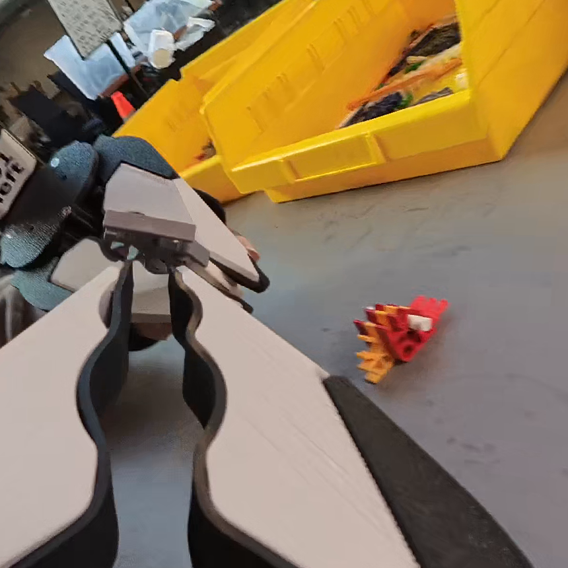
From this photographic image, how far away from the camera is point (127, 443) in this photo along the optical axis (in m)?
0.305

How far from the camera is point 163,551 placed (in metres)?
0.226

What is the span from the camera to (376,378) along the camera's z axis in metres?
0.256

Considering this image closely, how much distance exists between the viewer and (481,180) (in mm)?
350

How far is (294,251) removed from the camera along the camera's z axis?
39.6 cm

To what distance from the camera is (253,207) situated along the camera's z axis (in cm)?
50.9

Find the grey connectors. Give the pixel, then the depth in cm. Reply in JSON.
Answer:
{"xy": [150, 246], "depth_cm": 16.3}

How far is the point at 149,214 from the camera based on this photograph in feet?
0.701

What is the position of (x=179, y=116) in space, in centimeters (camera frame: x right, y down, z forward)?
(-15.7, -23.0, 74.3)

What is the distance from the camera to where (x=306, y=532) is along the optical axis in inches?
2.73

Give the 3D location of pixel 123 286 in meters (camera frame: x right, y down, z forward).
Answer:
(-0.039, 0.001, 0.118)
